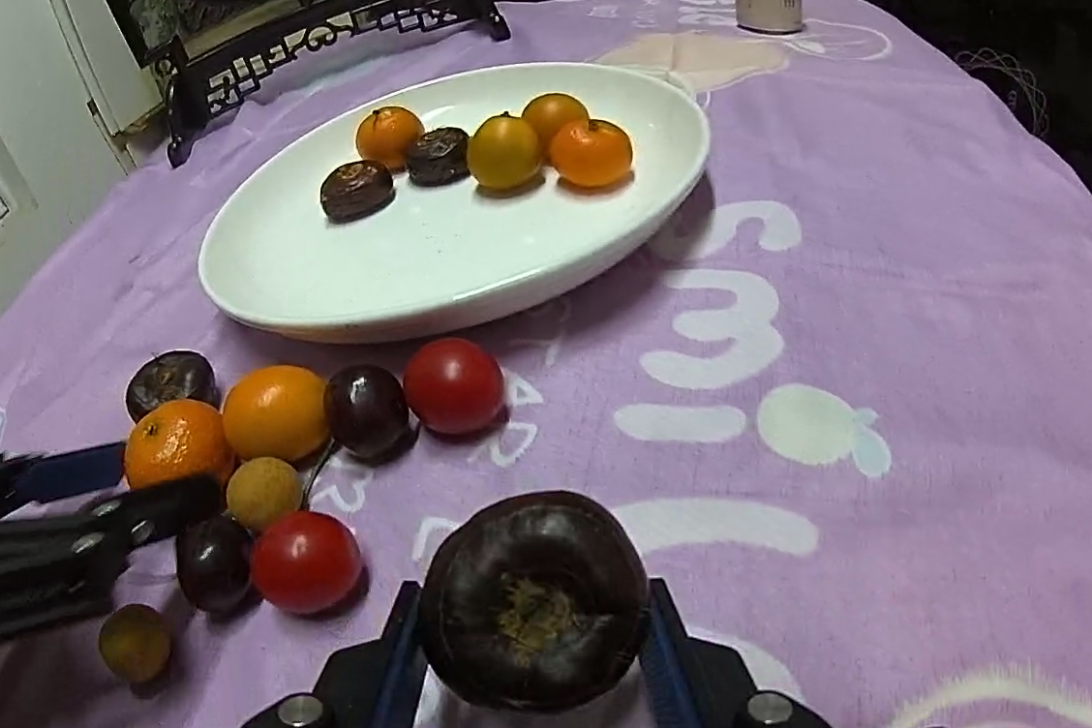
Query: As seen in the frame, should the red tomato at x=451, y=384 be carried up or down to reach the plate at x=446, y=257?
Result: Up.
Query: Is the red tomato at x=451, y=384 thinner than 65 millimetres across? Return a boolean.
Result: True
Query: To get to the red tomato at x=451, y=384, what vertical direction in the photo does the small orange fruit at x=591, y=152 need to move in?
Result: Down.
